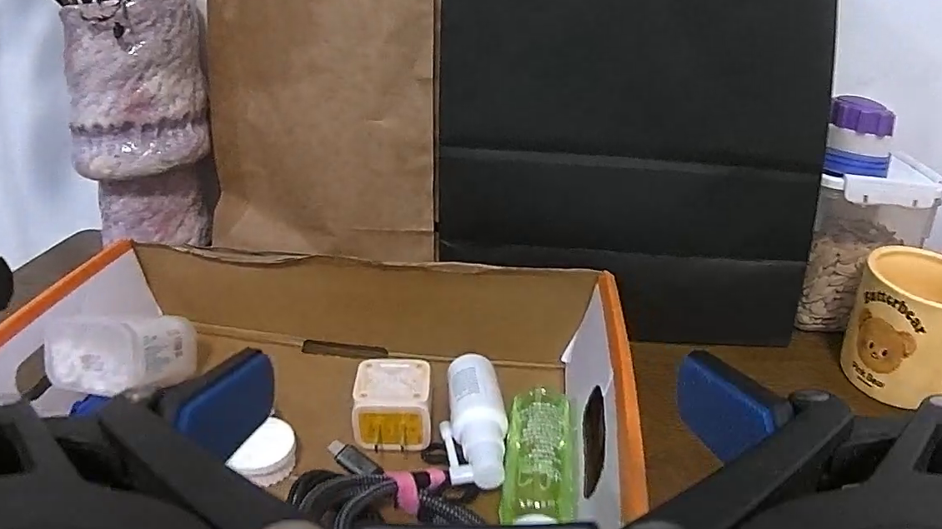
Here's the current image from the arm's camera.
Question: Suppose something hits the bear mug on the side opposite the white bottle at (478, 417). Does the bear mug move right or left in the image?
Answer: Left.

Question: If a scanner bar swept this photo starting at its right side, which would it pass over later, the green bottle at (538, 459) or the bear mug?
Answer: The green bottle.

